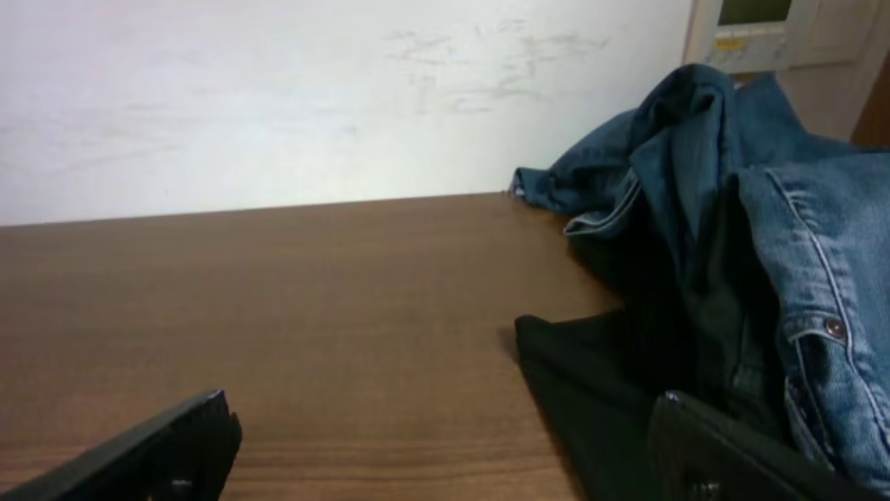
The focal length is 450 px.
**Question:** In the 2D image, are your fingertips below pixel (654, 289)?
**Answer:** yes

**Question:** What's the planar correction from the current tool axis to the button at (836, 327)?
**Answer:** 18.9 cm to the right, 5.2 cm down

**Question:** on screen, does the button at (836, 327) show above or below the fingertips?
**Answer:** above

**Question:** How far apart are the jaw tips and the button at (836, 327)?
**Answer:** 22.5 cm

